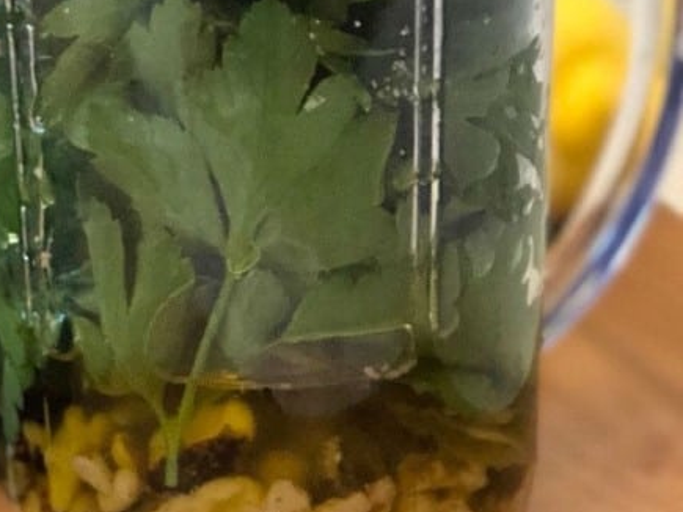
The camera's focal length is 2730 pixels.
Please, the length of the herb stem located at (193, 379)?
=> 1.2 inches
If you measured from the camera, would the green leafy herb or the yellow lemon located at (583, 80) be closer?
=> The green leafy herb
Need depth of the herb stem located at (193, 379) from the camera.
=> 14.7 inches
